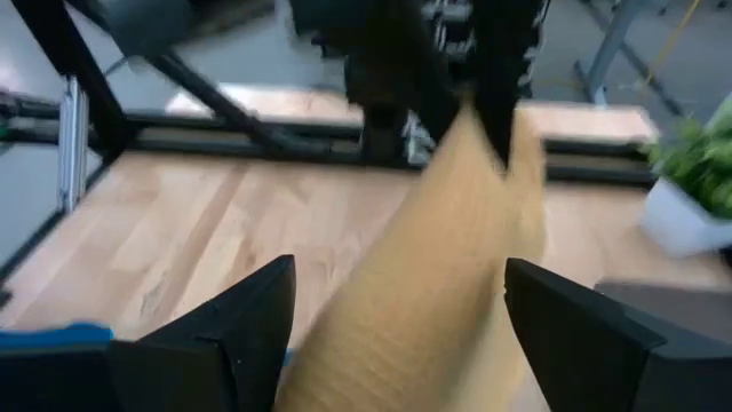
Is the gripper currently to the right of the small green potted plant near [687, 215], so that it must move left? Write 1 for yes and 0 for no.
0
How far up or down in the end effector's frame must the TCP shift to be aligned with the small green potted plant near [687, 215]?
down 0.071 meters
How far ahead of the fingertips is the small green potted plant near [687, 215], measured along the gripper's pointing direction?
0.221 meters
